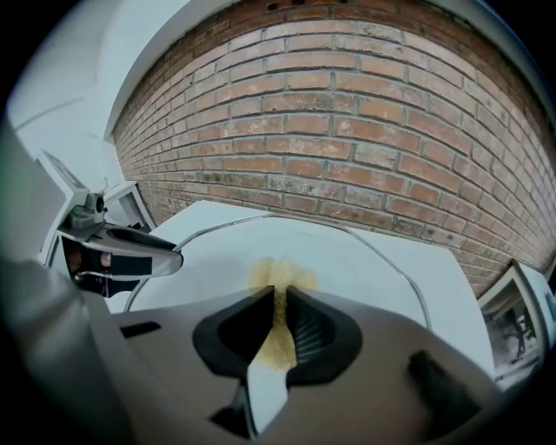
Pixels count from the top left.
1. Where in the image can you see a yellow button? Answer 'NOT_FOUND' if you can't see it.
NOT_FOUND
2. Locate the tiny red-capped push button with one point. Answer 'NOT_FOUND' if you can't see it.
NOT_FOUND
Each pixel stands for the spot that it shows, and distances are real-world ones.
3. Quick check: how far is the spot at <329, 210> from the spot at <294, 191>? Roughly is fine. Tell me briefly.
About 126 millimeters.
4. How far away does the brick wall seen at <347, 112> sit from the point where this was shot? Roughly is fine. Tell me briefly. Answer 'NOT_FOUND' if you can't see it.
It's roughly 241 millimeters from the lens.
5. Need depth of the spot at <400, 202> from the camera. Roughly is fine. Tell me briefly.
I'd say 298 millimeters.
